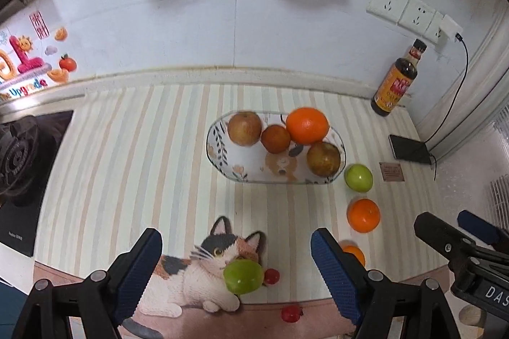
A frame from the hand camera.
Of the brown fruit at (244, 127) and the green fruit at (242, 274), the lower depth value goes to the green fruit.
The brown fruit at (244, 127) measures 62 millimeters across.
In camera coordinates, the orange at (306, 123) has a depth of 380 millimeters.
